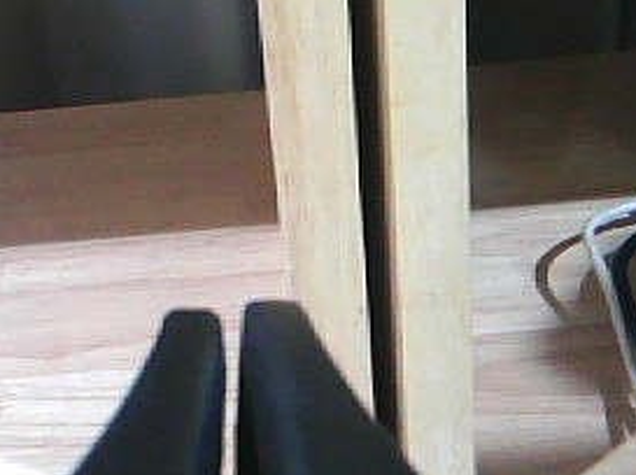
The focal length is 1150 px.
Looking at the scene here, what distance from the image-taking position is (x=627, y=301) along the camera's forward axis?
38.1 centimetres

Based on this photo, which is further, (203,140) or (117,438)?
(203,140)

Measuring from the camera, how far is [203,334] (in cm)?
11.1

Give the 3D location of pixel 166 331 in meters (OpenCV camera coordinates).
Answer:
(-0.015, 0.009, 0.113)

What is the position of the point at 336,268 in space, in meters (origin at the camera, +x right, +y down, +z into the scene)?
(0.004, 0.007, 0.260)

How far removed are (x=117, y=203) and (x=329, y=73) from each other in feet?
0.857

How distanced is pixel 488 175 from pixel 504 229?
0.139 feet

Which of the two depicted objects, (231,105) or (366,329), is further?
(231,105)

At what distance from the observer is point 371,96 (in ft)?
0.831

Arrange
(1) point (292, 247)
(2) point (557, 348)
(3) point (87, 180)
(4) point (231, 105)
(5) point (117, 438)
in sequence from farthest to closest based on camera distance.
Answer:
1. (4) point (231, 105)
2. (3) point (87, 180)
3. (2) point (557, 348)
4. (1) point (292, 247)
5. (5) point (117, 438)

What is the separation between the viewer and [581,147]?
19.48 inches

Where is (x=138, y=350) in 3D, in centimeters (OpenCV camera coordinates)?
(-6.1, 3.8, 39.6)

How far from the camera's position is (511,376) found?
37.6cm

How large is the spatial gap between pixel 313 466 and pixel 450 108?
0.546ft

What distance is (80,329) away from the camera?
40.9 cm

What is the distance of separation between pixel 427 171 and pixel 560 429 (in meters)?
0.131

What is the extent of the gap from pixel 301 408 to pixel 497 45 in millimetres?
549

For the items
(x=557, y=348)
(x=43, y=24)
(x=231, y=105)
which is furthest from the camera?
(x=43, y=24)

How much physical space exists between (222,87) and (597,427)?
346mm

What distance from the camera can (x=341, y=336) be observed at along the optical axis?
0.270 meters

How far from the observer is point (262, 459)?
0.094m

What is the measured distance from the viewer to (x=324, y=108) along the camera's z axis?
23.9 centimetres

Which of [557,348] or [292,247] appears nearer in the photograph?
[292,247]
